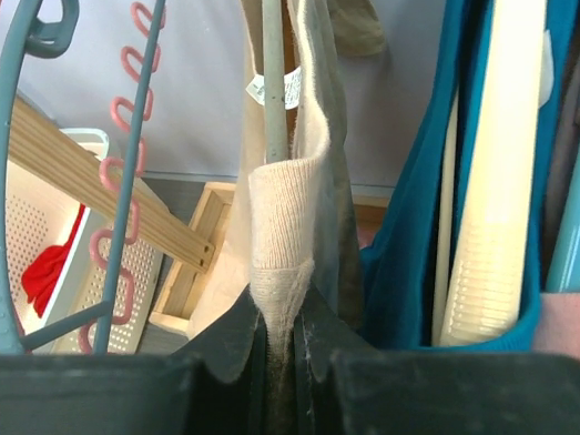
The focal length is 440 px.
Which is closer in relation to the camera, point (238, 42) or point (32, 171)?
point (32, 171)

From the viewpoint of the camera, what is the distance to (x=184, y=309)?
2.163 ft

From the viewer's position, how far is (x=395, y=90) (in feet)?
1.642

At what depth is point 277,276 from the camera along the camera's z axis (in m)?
0.097

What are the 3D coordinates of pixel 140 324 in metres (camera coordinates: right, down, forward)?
(-0.227, 0.163, 0.654)

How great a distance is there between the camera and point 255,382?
0.253 ft

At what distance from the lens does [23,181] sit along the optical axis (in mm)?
727

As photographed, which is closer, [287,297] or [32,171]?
[287,297]

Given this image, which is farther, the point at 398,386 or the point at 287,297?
the point at 287,297

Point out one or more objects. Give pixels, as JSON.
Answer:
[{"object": "thin grey bar", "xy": [271, 69]}]

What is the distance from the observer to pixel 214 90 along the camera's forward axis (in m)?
0.585

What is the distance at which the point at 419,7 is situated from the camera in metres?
0.402

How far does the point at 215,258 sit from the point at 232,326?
606 millimetres

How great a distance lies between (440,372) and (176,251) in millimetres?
601

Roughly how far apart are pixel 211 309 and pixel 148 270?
0.166 metres

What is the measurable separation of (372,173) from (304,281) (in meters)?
0.571

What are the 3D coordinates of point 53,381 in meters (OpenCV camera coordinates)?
(-0.018, 0.013, 0.033)

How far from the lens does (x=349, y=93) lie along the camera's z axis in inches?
20.66
